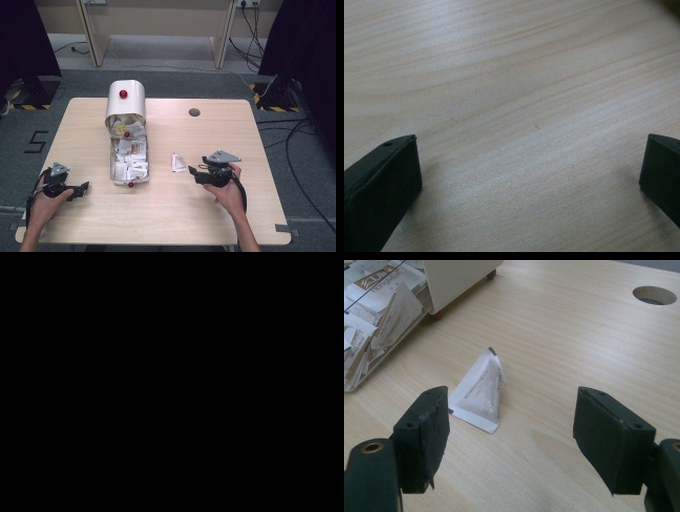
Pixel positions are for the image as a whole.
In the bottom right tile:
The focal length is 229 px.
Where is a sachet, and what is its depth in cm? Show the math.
Position in the image: (480, 390)
Edges: (468, 422), (498, 360)
Span in pixels = sqrt((498 - 468)^2 + (422 - 360)^2) = 69 px
Physical span: about 5.8 cm
Distance = focal length * physical span / span in pixels = 229 * 5.8 / 69 = 19.2 cm
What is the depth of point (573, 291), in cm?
30.3
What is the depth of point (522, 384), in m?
0.204
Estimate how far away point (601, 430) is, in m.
0.080
